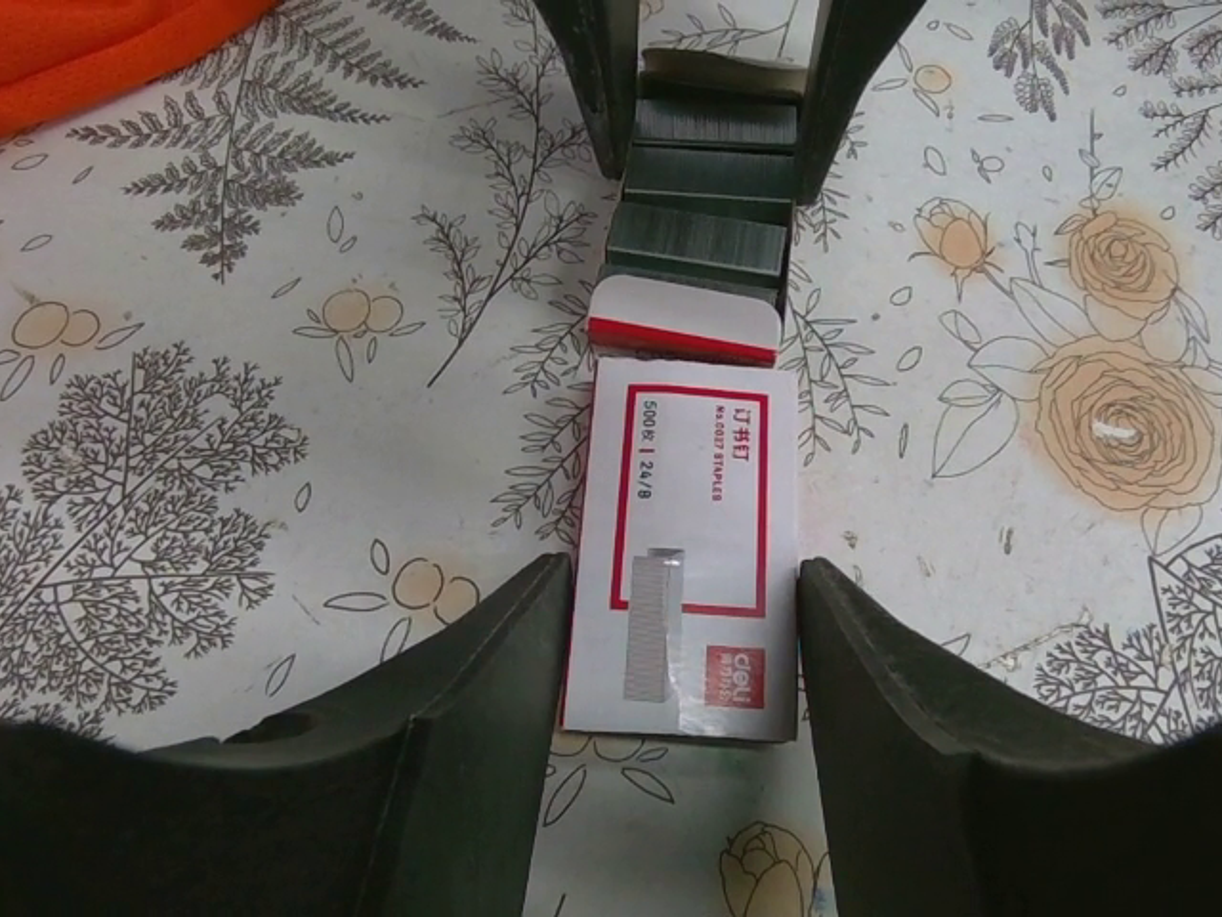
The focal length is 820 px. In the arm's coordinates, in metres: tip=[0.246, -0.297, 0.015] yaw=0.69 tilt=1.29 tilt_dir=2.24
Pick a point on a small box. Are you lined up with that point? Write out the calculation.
Small box: at (680, 669)
Spot straight below the gripper: (687, 570)
Error right in the image ≈ -0.001 m
Error up in the image ≈ -0.019 m
Image right, in the arm's axes = (cos(yaw), sin(yaw)) = (cos(0.69), sin(0.69)) = (0.771, 0.637)
Image up, in the arm's axes = (-sin(yaw), cos(yaw)) = (-0.637, 0.771)
Move = error right × image right + error up × image up = -0.001 × (0.771, 0.637) + (-0.019) × (-0.637, 0.771) = (0.011, -0.015) m
Target = tip + move = (0.246, -0.297) + (0.011, -0.015) = (0.257, -0.312) m
Length of the move = √(0.011² + (-0.015)²) = 0.019 m
Lined up (within 0.02 m)? 0.019 < 0.02, so yes
